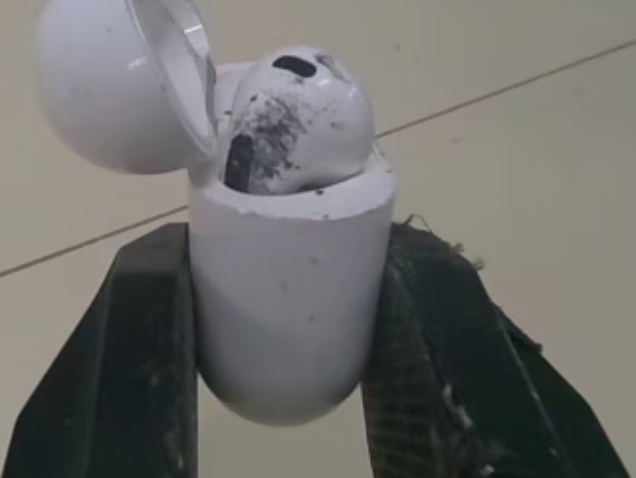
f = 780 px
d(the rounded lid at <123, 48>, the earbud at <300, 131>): 1.7 centimeters
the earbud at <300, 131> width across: 1.4 centimeters
